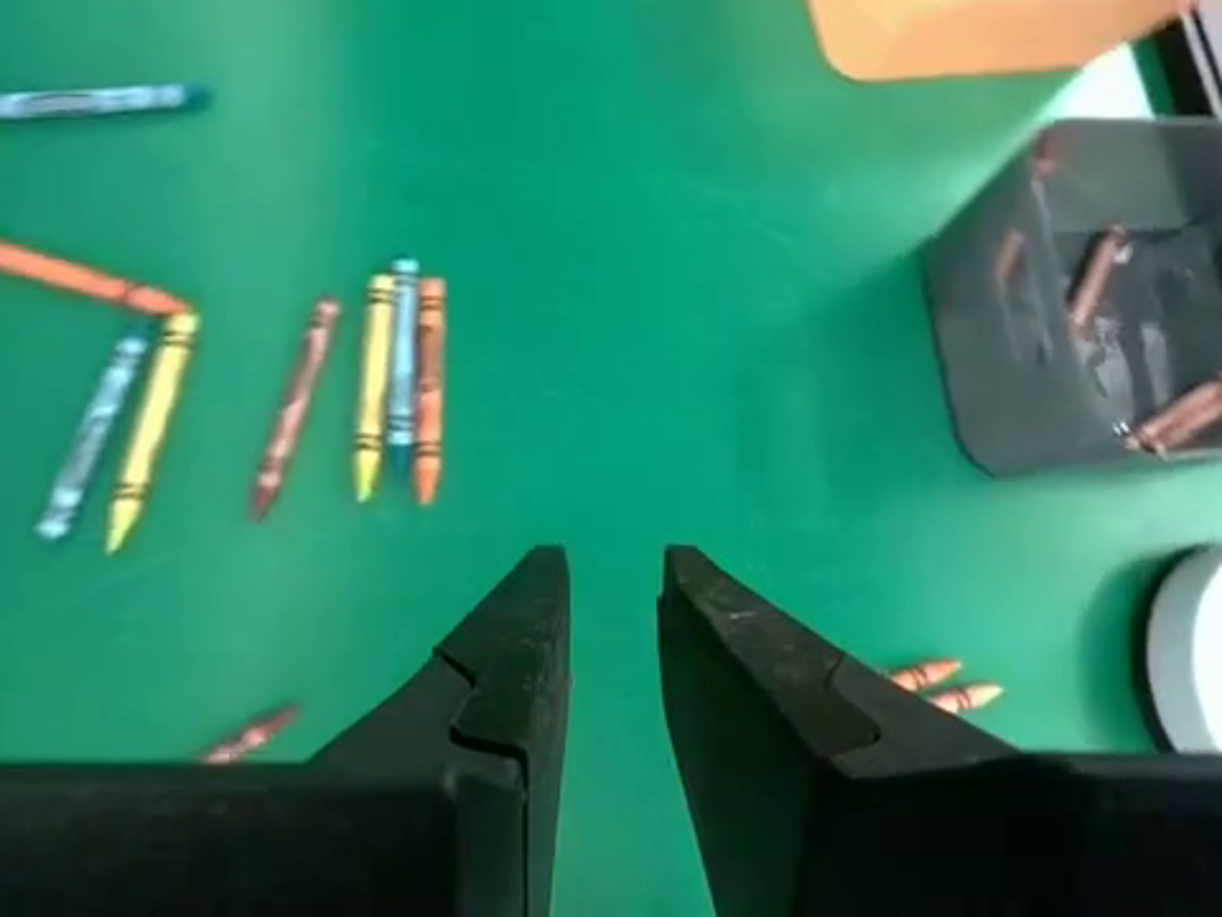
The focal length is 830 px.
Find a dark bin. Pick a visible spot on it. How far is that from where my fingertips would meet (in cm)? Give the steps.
Where the fingertips would meet: pixel (631, 593), depth ≈ 10.9 cm
Dark bin: pixel (1141, 294), depth ≈ 41.4 cm
Forward = object depth − fingertip depth = 41.4 − 10.9 = 30.5 cm
Right of the fingertips ≈ 28.8 cm
Down from the fingertips ≈ -9.8 cm
Total distance = √(forward² + right² + down²) = √(30.5² + 28.8² + (-9.8)²) = 43.1 cm
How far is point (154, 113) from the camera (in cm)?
33.7
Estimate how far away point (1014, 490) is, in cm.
37.8
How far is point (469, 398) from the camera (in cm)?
33.7
